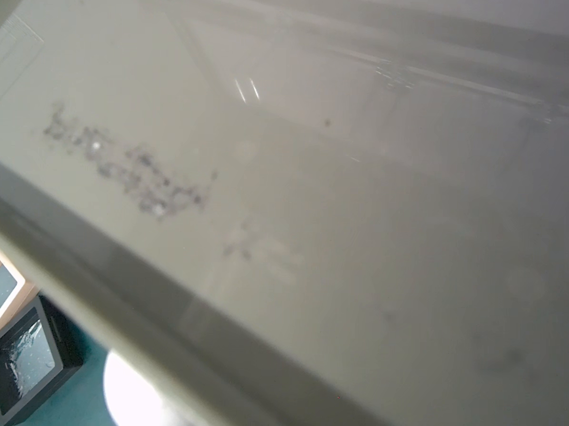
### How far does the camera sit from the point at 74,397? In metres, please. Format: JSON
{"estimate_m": 0.255}

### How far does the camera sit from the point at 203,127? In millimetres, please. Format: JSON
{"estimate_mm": 76}

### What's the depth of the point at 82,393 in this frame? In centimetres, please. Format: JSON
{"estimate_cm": 25.5}

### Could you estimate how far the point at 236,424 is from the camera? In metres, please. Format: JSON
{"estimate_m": 0.084}

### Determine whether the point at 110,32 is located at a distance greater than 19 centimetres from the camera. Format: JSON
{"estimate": false}

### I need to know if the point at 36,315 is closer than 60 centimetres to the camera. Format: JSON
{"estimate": true}

